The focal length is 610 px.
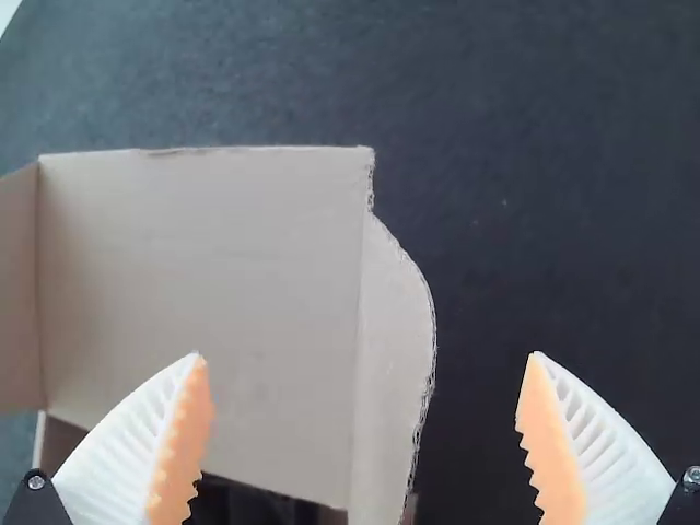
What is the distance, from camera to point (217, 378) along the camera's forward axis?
0.702ft

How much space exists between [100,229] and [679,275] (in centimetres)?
28.0

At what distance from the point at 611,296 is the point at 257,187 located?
0.188m

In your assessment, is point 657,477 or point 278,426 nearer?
point 657,477

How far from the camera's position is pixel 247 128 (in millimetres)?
383

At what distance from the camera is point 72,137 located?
440mm

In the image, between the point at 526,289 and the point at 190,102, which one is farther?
the point at 190,102

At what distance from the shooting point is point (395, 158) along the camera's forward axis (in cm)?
34.5

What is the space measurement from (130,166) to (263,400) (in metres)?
0.105

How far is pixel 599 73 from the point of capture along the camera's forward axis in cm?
32.3

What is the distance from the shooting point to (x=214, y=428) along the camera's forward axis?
0.216 m

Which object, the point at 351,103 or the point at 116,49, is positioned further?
the point at 116,49

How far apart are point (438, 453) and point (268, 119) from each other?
23.4cm

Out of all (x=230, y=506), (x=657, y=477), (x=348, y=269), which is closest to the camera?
(x=657, y=477)

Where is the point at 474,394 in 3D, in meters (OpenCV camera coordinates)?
(0.058, 0.059, 0.291)

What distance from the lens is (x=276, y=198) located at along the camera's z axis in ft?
0.658

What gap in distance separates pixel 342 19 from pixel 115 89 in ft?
0.652

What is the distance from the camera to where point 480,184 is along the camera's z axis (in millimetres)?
324

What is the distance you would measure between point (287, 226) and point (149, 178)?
0.207 feet

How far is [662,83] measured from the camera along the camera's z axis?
0.309m

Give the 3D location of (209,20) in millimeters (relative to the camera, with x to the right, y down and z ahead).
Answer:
(-120, -206, 433)

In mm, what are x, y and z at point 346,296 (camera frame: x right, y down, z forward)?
(-4, 7, 194)

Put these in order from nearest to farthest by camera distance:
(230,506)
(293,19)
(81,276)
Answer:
(81,276), (230,506), (293,19)
